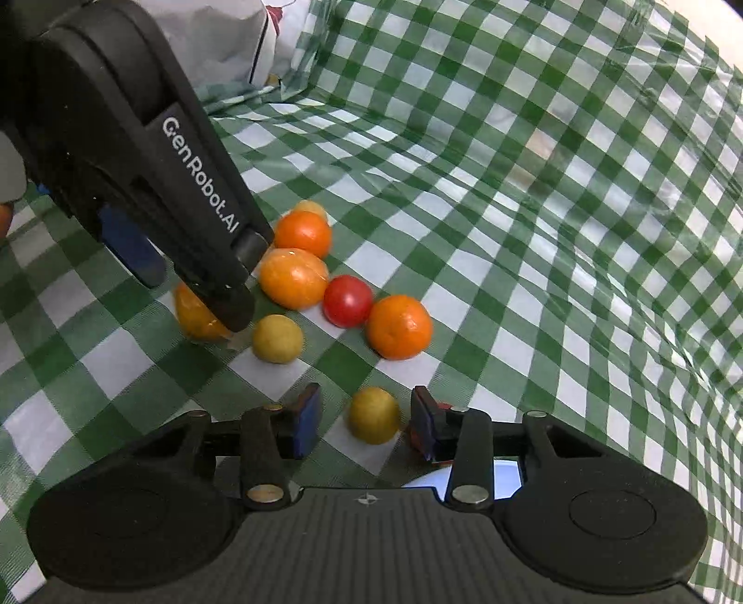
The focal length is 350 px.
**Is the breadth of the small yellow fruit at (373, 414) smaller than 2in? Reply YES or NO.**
YES

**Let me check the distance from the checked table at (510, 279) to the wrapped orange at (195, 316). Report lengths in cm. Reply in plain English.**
A string stretched from the checked table at (510, 279) to the wrapped orange at (195, 316) would measure 25.2cm.

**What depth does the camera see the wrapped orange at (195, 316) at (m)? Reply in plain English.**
In this image, the depth of the wrapped orange at (195, 316) is roughly 0.154m.

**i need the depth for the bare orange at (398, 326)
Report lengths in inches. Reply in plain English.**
Along the camera's viewing axis, the bare orange at (398, 326) is 7.7in out.

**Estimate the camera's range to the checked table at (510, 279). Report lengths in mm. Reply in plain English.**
From the lens, the checked table at (510, 279) is about 290mm away.

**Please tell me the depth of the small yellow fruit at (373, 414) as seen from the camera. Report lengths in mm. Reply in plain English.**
Seen from the camera, the small yellow fruit at (373, 414) lies at a depth of 159mm.

